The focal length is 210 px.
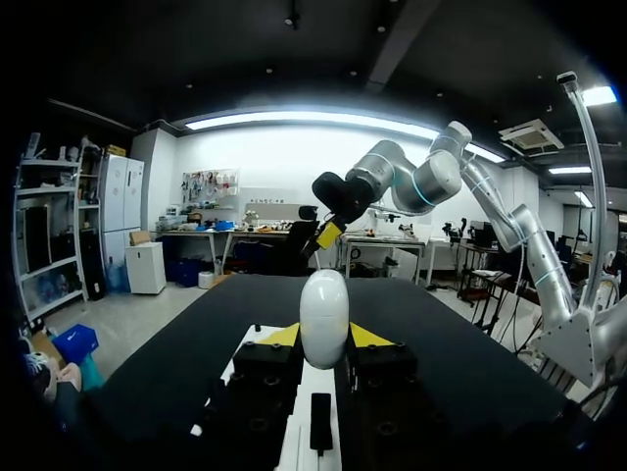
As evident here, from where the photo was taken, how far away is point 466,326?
0.39 m

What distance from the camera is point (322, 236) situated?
32.1 cm

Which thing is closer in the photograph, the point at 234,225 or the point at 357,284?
the point at 357,284

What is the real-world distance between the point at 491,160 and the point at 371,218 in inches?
127.11

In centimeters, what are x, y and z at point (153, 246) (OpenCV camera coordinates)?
(-208.4, -0.4, 181.6)

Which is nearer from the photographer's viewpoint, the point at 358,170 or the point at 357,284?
the point at 358,170

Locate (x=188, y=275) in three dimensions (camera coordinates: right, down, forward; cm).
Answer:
(-188.9, 38.1, 232.9)

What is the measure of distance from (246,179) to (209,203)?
752 mm

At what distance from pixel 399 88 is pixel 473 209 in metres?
2.54

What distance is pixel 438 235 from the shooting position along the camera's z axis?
316.8 centimetres

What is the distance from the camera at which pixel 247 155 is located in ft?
9.62

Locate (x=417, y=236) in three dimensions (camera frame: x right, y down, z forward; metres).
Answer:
(1.253, -0.141, 2.695)

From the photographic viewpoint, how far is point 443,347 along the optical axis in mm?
322

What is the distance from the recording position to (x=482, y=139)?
2.79 m

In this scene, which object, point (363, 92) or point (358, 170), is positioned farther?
point (363, 92)

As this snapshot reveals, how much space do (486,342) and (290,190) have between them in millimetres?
3072

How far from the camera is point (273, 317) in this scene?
433 millimetres

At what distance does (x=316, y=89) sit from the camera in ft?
8.11

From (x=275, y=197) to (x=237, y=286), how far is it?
262.7cm

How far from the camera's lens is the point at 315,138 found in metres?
2.98

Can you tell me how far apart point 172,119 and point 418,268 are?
15.064 feet

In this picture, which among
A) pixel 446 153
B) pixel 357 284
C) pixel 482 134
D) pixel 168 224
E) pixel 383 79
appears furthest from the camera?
pixel 482 134

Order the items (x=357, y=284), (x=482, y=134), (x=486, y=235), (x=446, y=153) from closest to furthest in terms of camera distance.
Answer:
(x=446, y=153) → (x=357, y=284) → (x=486, y=235) → (x=482, y=134)
